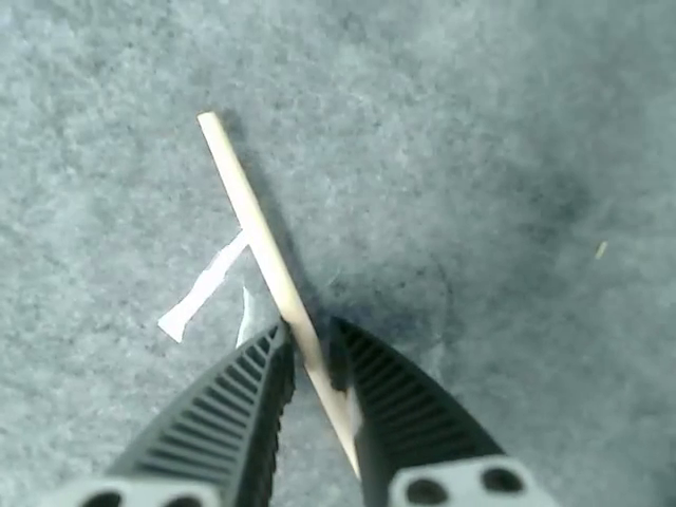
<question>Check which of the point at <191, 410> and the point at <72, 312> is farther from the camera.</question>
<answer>point at <72, 312></answer>
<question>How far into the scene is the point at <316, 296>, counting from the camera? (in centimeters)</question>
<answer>12.7</answer>
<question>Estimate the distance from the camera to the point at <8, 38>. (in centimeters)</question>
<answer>11.4</answer>
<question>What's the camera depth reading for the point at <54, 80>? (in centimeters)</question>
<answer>11.6</answer>
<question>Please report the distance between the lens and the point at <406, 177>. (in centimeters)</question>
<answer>12.0</answer>
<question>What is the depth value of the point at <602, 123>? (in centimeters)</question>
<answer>11.5</answer>
